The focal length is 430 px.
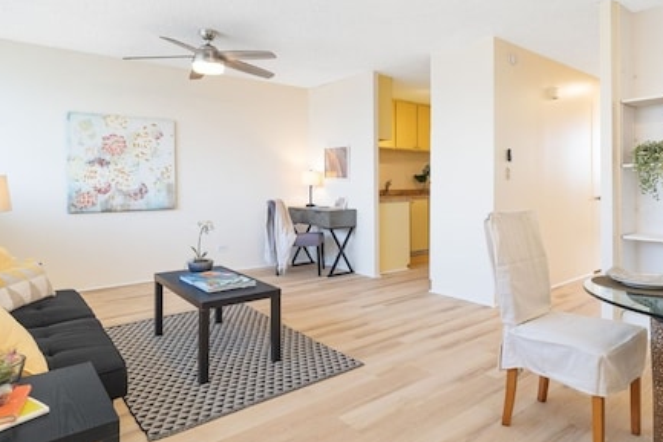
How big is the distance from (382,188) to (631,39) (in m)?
4.27

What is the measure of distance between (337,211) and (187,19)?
2707 mm

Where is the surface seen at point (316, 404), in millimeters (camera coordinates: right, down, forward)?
(-69, 954, 2409)

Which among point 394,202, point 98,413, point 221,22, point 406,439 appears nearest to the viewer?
point 98,413

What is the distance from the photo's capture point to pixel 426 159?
7.64m

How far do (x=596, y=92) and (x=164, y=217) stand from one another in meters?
5.53

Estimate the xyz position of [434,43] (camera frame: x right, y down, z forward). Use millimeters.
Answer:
(1015, -1753, 4061)

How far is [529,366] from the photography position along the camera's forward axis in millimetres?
1999

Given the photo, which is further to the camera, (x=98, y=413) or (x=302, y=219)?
(x=302, y=219)

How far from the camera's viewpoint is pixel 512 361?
206cm

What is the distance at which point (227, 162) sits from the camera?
5.66 m

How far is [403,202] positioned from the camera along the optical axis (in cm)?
572

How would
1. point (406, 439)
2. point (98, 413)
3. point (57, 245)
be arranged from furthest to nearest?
point (57, 245) → point (406, 439) → point (98, 413)

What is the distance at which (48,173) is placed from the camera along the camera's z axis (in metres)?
4.64

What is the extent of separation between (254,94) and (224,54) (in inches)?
84.3

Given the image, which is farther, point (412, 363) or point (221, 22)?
point (221, 22)

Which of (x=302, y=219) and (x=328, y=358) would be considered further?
(x=302, y=219)

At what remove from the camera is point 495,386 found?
8.23 feet

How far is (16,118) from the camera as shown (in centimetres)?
446

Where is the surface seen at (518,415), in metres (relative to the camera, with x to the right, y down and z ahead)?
(0.95, 0.98, 2.23)

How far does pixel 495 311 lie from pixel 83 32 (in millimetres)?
4521

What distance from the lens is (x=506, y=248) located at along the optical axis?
2065 millimetres

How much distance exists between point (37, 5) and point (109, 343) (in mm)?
2811
